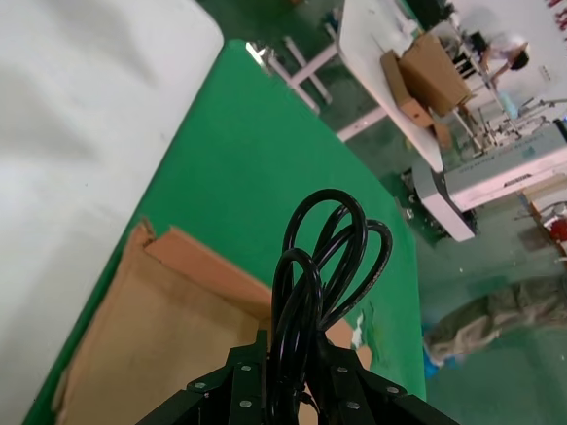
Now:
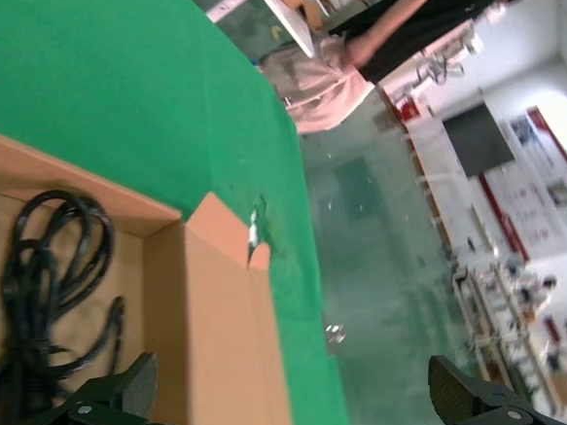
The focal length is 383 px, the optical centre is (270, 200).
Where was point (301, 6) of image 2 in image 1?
[431, 126]
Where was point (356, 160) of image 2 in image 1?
[494, 279]
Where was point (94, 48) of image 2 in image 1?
[247, 167]
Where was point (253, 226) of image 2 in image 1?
[358, 328]
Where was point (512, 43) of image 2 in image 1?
out of view
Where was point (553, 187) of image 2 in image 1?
out of view
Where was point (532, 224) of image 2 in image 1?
out of view
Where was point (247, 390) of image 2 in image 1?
out of view
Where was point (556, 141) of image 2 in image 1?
out of view
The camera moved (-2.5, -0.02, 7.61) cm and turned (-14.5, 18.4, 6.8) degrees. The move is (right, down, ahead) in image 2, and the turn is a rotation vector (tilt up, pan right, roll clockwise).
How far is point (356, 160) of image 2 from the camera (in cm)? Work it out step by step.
Same point in image 1: (494, 279)
Lens distortion: small
With the camera's turn undone = (494, 279) rotated by (14.5, -18.4, -6.8) degrees = (350, 160)
Parallax in x = 350 - 356 = -6 px, too small to triangulate
Depth by eye ≈ 455.7 cm
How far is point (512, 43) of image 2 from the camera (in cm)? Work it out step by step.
Same point in image 1: out of view, so can't triangulate
Depth by eye ≈ 543.2 cm
